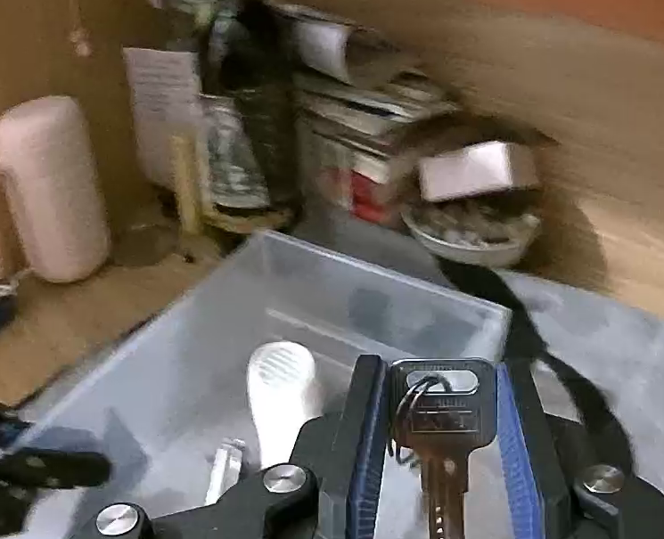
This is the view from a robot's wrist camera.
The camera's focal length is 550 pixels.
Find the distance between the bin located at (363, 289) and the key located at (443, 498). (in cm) My estimate is 22.1 cm.
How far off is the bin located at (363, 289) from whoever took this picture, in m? Its depth is about 0.326 m.
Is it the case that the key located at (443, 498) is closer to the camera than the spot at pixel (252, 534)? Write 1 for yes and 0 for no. 0
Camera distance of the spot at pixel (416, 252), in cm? Maybe 41.5 cm.
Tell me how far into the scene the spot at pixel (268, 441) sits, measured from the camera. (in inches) The depth is 10.9 in.
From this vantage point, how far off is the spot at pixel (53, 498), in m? Roughly 0.275 m from the viewpoint.
